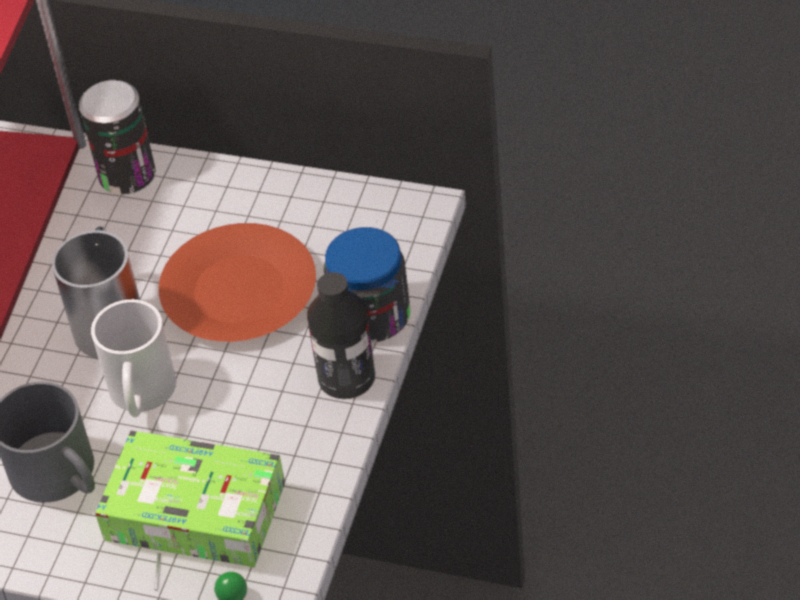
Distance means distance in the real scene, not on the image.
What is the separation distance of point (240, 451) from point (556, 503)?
1.196 metres

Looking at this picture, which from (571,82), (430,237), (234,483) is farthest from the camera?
(571,82)

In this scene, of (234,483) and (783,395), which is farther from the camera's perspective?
(783,395)

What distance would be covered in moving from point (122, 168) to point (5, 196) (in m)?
0.143

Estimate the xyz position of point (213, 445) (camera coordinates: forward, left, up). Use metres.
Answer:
(2.118, 0.184, -0.144)

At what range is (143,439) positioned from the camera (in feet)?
6.989

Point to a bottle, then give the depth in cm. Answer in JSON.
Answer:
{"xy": [340, 339], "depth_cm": 213.2}

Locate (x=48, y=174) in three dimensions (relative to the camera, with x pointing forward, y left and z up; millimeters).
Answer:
(2437, 400, 143)

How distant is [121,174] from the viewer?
239.4cm

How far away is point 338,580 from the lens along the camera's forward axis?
124.78 inches

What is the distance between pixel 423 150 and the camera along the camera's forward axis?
97.93 inches

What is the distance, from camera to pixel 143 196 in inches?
95.28

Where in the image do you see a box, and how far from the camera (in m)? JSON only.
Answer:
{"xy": [191, 498], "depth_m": 2.078}

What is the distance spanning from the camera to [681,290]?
3487mm

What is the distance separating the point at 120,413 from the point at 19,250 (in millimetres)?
261

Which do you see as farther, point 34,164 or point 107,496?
point 34,164

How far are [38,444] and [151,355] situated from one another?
15.4 centimetres

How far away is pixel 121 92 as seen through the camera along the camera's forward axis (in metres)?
2.357

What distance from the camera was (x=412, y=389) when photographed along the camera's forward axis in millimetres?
2843
